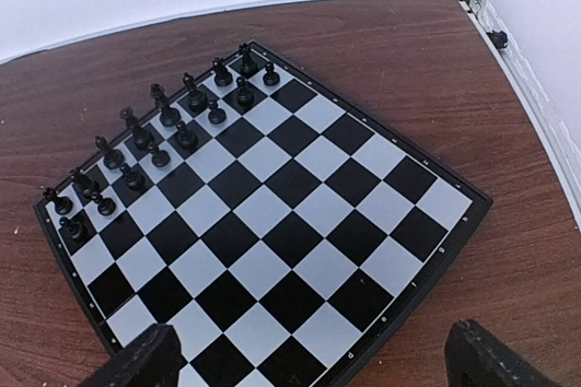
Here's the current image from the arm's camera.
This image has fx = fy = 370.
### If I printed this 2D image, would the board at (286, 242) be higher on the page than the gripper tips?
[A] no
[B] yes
[B]

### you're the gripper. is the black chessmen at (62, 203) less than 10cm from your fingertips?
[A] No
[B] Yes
[A]

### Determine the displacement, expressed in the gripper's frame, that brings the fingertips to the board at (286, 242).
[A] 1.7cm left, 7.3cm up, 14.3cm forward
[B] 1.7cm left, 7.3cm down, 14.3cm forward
[B]

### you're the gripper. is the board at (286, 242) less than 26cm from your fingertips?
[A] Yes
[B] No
[A]

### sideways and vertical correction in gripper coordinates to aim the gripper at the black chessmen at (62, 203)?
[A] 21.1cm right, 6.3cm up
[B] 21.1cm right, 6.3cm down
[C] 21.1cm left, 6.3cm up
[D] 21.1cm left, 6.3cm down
[D]

